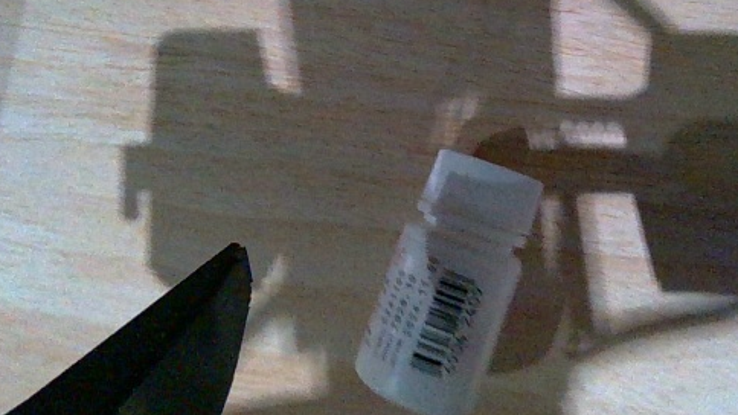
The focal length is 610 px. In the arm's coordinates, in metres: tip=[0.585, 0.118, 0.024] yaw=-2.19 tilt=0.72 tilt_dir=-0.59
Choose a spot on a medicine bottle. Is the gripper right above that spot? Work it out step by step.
Medicine bottle: at (449, 293)
Spot straight below the gripper: (485, 265)
Offset right in the image ≈ -0.007 m
Offset up in the image ≈ -0.005 m
Image right, in the arm's axes = (cos(yaw), sin(yaw)) = (cos(-2.19), sin(-2.19)) = (-0.580, -0.814)
Image up, in the arm's axes = (-sin(yaw), cos(yaw)) = (0.814, -0.580)
Move = offset right × image right + offset up × image up = -0.007 × (-0.580, -0.814) + (-0.005) × (0.814, -0.580) = (0.000, 0.009) m
New position = tip + move = (0.585, 0.118) + (0.000, 0.009) = (0.585, 0.127) m
Distance to move = √(0.000² + 0.009²) = 0.009 m
Lined up (within 0.02 m)? 0.009 < 0.02, so yes
